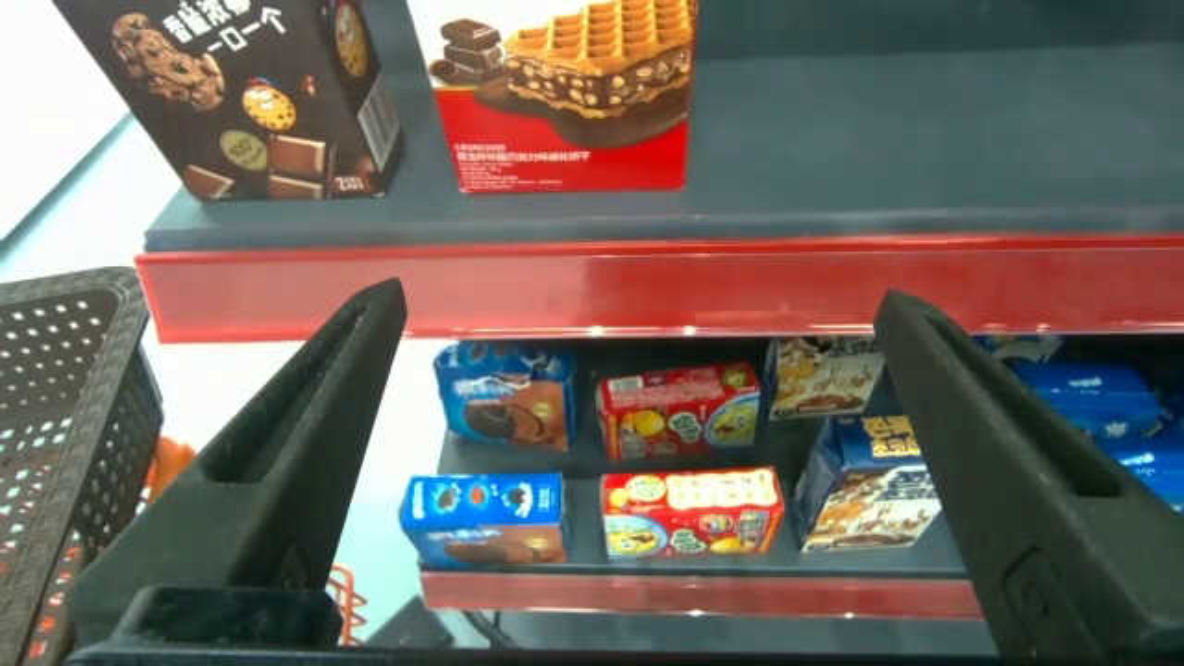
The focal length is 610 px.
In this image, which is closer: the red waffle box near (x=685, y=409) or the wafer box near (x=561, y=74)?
wafer box
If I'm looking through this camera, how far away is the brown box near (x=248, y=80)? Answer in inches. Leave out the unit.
8.7
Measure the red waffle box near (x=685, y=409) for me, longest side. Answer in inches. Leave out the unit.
5.8
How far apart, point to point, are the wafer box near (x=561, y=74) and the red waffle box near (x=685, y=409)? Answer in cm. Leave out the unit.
39.0
